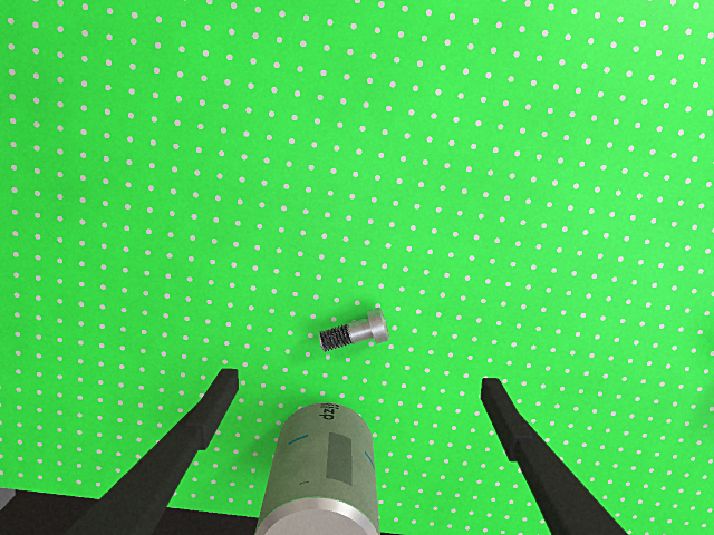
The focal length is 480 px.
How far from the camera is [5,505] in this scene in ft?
4.449

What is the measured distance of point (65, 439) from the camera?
0.373 meters

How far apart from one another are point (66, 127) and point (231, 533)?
145.7 centimetres

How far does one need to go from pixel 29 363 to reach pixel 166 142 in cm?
19.9

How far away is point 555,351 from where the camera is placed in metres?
0.361

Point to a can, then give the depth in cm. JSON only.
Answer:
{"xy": [321, 476], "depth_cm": 28.2}

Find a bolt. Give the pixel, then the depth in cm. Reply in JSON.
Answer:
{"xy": [356, 331], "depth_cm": 33.4}

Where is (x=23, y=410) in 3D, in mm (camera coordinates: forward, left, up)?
(367, 255, -110)

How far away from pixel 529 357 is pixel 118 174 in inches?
12.69

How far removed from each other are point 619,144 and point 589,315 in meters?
0.123

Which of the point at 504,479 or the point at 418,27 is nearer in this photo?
the point at 418,27

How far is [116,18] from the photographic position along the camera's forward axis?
30.0 centimetres

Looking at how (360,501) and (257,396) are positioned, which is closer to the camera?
(360,501)

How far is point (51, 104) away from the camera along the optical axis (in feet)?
1.024

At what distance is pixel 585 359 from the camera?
363mm

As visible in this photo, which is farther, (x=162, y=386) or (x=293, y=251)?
(x=162, y=386)

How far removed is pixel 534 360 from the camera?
36.3cm

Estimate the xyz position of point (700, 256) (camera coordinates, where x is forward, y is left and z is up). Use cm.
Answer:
(34.4, -24.7, 0.8)

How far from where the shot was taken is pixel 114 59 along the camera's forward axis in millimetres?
306
